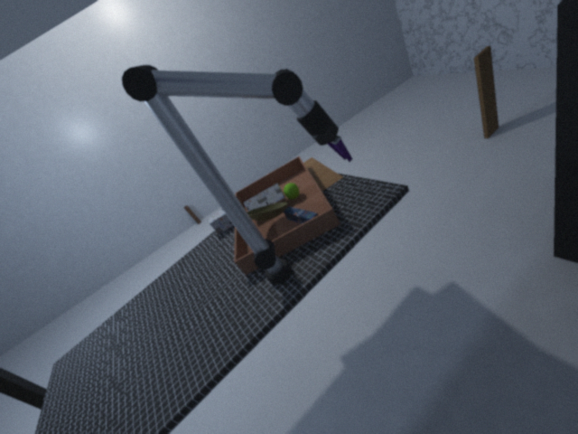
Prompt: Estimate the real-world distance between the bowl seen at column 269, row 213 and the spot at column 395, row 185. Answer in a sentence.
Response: The actual distance between the bowl seen at column 269, row 213 and the spot at column 395, row 185 is close to 0.478m.

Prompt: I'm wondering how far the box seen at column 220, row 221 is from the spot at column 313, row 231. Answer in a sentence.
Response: Taking depth into account, the spot at column 313, row 231 and the box seen at column 220, row 221 are 0.576m apart.

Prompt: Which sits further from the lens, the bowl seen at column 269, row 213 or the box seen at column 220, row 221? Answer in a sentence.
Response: Of the box seen at column 220, row 221 and the bowl seen at column 269, row 213, the more distant from the viewpoint is the box.

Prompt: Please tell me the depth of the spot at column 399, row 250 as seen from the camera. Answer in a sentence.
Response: From the lens, the spot at column 399, row 250 is about 1.895m away.

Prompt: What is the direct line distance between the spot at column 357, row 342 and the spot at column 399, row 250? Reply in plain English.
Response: Straight-line distance, the spot at column 357, row 342 to the spot at column 399, row 250: 0.688m.

